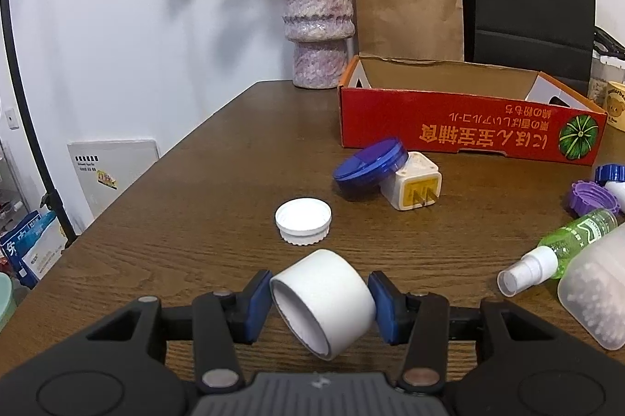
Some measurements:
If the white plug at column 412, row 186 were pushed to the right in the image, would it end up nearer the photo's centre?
no
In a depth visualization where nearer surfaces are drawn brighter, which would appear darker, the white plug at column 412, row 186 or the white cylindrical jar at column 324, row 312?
the white plug
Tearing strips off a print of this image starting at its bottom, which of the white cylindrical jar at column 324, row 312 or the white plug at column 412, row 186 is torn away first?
the white cylindrical jar
